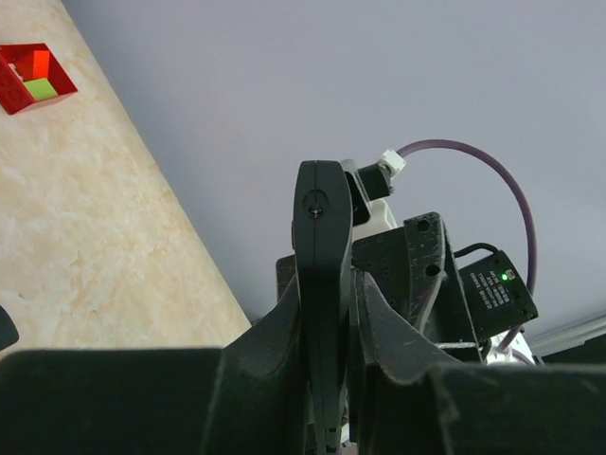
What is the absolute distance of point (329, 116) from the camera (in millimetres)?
733

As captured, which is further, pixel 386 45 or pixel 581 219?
pixel 581 219

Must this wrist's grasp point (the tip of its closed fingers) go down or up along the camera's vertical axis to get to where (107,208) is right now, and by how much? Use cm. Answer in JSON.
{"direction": "up", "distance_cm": 4.5}

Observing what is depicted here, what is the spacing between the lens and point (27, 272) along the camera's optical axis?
413 mm

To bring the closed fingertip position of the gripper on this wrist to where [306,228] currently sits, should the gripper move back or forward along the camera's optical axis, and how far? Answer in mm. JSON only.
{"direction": "back", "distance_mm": 56}

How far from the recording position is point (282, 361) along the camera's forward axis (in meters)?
0.077

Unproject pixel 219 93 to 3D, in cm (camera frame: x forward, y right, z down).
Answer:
(74.1, -14.8, -23.9)

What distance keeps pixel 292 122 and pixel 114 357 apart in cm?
73.6

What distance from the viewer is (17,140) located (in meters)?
0.470

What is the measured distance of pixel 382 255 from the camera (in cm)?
24.8

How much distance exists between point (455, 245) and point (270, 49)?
0.499 m

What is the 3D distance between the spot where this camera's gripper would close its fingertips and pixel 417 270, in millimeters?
84

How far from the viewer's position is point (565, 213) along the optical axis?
2.433 ft

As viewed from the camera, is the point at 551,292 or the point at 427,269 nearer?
the point at 427,269

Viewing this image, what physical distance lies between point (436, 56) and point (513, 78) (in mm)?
141

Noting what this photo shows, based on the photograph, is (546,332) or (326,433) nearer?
(326,433)

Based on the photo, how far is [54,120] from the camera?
1.763 ft

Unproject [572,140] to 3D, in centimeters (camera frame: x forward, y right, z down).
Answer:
(70.0, 48.8, -15.7)

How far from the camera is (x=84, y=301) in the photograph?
0.460m

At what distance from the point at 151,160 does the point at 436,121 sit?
0.503 metres

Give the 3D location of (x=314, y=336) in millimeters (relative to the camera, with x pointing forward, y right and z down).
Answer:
(101, 3, 27)

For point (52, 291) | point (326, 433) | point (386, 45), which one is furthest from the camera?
point (386, 45)

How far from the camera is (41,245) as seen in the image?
439 mm

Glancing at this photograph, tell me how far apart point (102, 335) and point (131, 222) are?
185 mm

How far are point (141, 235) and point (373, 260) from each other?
451mm

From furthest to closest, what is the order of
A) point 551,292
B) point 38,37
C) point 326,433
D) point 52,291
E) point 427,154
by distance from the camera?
point 551,292
point 427,154
point 38,37
point 52,291
point 326,433

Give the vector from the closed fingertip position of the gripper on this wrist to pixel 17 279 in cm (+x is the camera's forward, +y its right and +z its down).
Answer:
(25.1, -27.7, 2.9)
